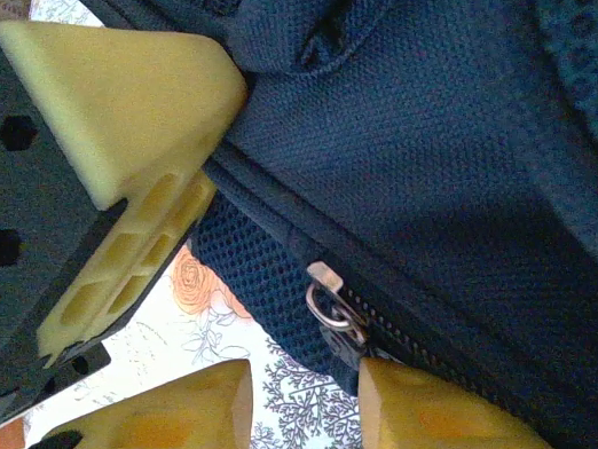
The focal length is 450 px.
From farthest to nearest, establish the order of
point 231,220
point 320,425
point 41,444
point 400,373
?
point 320,425
point 231,220
point 400,373
point 41,444

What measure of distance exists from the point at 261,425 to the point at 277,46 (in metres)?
0.155

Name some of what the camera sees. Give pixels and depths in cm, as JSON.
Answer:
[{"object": "backpack", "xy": [457, 108], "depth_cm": 6.8}, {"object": "metal zip slider", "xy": [332, 305], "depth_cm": 9.9}]

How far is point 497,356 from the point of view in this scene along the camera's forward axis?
0.075 m

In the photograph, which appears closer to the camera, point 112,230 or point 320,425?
point 112,230

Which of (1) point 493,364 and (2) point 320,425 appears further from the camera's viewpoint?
(2) point 320,425

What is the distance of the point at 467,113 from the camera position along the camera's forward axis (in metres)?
0.067

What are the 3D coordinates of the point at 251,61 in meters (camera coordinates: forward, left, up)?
(0.086, 0.009, 0.032)

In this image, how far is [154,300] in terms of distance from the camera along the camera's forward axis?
24.6cm

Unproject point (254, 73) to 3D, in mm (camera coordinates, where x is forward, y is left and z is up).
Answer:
(89, 9, 30)

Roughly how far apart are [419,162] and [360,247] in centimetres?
2.2

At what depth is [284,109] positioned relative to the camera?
0.282ft

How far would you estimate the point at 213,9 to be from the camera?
0.098 metres

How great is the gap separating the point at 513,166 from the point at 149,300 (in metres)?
0.222

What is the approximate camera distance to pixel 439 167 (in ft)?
0.239

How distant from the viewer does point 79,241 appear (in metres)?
0.065

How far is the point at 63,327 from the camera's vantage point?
0.259 feet

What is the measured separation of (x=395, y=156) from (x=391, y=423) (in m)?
0.042
